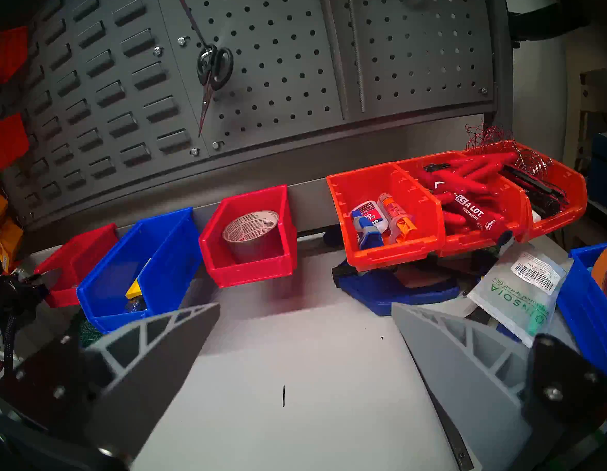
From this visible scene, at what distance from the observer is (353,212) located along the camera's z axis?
360 millimetres

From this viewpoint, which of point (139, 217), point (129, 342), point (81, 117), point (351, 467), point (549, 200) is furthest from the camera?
point (139, 217)

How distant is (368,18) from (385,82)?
0.09 metres

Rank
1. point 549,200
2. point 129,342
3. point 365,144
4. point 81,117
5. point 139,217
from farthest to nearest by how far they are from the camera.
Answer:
point 139,217, point 365,144, point 81,117, point 549,200, point 129,342

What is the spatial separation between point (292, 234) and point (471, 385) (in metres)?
0.29

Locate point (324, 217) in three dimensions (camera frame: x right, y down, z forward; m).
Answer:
(0.034, -0.030, 0.412)

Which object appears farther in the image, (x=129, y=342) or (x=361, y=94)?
(x=361, y=94)

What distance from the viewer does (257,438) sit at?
23.3 centimetres

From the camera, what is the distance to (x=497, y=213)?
9.61 inches

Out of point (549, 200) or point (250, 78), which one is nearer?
point (549, 200)

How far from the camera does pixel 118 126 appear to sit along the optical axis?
353mm

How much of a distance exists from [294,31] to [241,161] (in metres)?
0.20

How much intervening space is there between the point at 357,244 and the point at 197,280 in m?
0.37

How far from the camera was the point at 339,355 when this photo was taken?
0.977ft

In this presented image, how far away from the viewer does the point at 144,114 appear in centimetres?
34.8

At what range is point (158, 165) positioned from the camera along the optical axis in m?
0.39

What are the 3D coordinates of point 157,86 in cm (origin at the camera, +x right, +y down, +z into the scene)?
(-21.2, -21.5, 32.9)

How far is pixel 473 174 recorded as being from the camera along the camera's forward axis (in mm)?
281

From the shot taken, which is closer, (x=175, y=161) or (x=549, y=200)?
(x=549, y=200)

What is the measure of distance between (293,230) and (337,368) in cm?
18.3

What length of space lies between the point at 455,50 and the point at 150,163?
1.629 ft

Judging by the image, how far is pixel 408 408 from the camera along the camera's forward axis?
0.23 meters

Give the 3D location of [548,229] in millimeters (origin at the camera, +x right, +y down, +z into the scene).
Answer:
(281, -7, 243)
